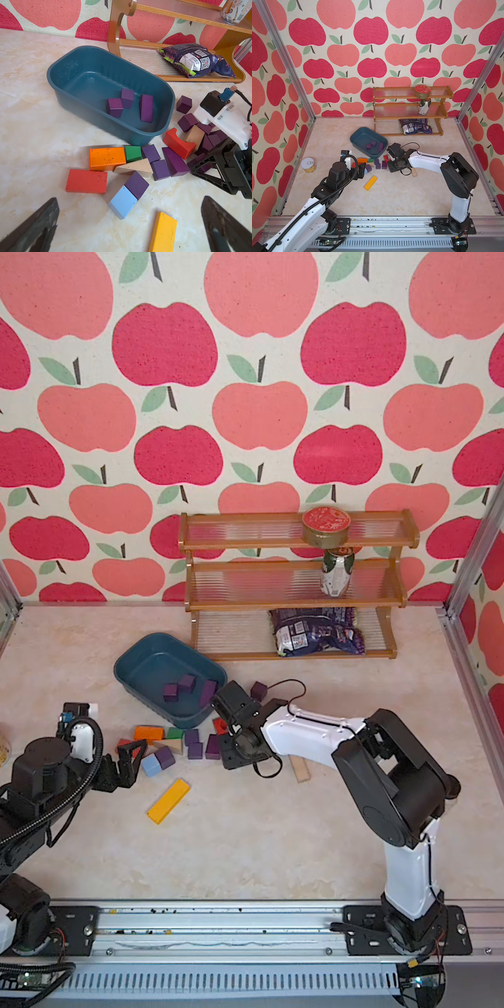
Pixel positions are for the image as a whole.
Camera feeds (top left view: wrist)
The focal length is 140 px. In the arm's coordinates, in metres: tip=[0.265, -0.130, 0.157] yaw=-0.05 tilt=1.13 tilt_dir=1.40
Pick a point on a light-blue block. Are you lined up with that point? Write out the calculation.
Light-blue block: pixel (123, 204)
Going straight down, the gripper lands at: (103, 221)
Error right in the image ≈ 0.023 m
Error up in the image ≈ 0.017 m
Image right, in the arm's axes = (cos(yaw), sin(yaw)) = (cos(-0.05), sin(-0.05)) = (0.999, -0.050)
Image up, in the arm's axes = (-sin(yaw), cos(yaw)) = (0.050, 0.999)
Move = error right × image right + error up × image up = 0.023 × (0.999, -0.050) + 0.017 × (0.050, 0.999) = (0.024, 0.016) m
Target = tip + move = (0.265, -0.130) + (0.024, 0.016) = (0.289, -0.114) m
Length of the move = √(0.024² + 0.016²) = 0.029 m
Lined up (within 0.02 m)? 0.029 ≥ 0.02, so no
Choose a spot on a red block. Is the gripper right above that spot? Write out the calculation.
Red block: pixel (86, 181)
Going straight down, the gripper lands at: (103, 221)
Error right in the image ≈ -0.033 m
Error up in the image ≈ 0.046 m
Image right, in the arm's axes = (cos(yaw), sin(yaw)) = (cos(-0.05), sin(-0.05)) = (0.999, -0.050)
Image up, in the arm's axes = (-sin(yaw), cos(yaw)) = (0.050, 0.999)
Move = error right × image right + error up × image up = -0.033 × (0.999, -0.050) + 0.046 × (0.050, 0.999) = (-0.031, 0.048) m
Target = tip + move = (0.265, -0.130) + (-0.031, 0.048) = (0.234, -0.082) m
Length of the move = √((-0.031)² + 0.048²) = 0.057 m
Lined up (within 0.02 m)? 0.057 ≥ 0.02, so no
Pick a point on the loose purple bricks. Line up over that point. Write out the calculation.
Loose purple bricks: pixel (160, 169)
Going straight down, the gripper lands at: (103, 221)
Error right in the image ≈ 0.095 m
Error up in the image ≈ 0.077 m
Image right, in the arm's axes = (cos(yaw), sin(yaw)) = (cos(-0.05), sin(-0.05)) = (0.999, -0.050)
Image up, in the arm's axes = (-sin(yaw), cos(yaw)) = (0.050, 0.999)
Move = error right × image right + error up × image up = 0.095 × (0.999, -0.050) + 0.077 × (0.050, 0.999) = (0.099, 0.072) m
Target = tip + move = (0.265, -0.130) + (0.099, 0.072) = (0.364, -0.058) m
Length of the move = √(0.099² + 0.072²) = 0.122 m
Lined up before moving (within 0.02 m)? 0.122 ≥ 0.02, so no
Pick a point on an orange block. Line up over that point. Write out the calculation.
Orange block: pixel (106, 158)
Going straight down, the gripper lands at: (103, 221)
Error right in the image ≈ -0.007 m (as if seen from straight overhead; perspective puts the point's pixel right of the landing spot)
Error up in the image ≈ 0.079 m
Image right, in the arm's axes = (cos(yaw), sin(yaw)) = (cos(-0.05), sin(-0.05)) = (0.999, -0.050)
Image up, in the arm's axes = (-sin(yaw), cos(yaw)) = (0.050, 0.999)
Move = error right × image right + error up × image up = -0.007 × (0.999, -0.050) + 0.079 × (0.050, 0.999) = (-0.003, 0.079) m
Target = tip + move = (0.265, -0.130) + (-0.003, 0.079) = (0.262, -0.051) m
Length of the move = √((-0.003)² + 0.079²) = 0.079 m
Lined up before moving (within 0.02 m)? 0.079 ≥ 0.02, so no
